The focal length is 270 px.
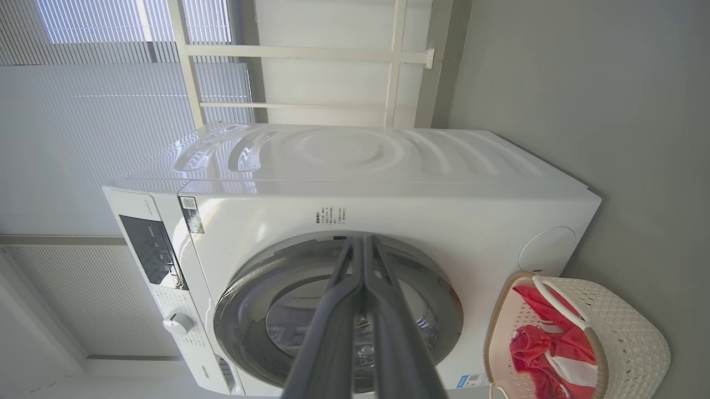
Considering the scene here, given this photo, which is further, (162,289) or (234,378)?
(234,378)

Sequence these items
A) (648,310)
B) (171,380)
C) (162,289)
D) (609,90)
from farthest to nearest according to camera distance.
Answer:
(171,380), (162,289), (609,90), (648,310)

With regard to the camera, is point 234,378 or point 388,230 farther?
point 234,378

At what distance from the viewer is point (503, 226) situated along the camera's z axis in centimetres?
42.4

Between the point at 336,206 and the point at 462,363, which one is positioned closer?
the point at 336,206

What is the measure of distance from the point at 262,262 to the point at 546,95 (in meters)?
0.632

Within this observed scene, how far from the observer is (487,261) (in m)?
0.460

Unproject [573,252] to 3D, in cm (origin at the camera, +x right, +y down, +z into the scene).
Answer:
(39.7, 9.9, 47.9)

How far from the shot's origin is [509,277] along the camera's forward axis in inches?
18.85

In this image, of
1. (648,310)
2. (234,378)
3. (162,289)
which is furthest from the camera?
(234,378)

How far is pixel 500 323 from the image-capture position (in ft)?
1.709

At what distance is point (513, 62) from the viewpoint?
0.647m

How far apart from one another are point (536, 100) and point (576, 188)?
23.7 centimetres

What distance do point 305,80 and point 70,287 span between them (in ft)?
6.024

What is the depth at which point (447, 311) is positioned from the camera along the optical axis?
0.472 metres

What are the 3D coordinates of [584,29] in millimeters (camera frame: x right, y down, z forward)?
(400, -294, 450)

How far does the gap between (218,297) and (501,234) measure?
49.9 cm

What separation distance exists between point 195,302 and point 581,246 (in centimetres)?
70.3

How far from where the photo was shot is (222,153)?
0.533m

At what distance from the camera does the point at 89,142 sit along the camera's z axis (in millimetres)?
1145

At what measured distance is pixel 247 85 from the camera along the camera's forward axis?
1.044 m

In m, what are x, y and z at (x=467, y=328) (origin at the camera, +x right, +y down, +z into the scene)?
(0.231, 0.268, 0.550)

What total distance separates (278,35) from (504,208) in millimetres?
978
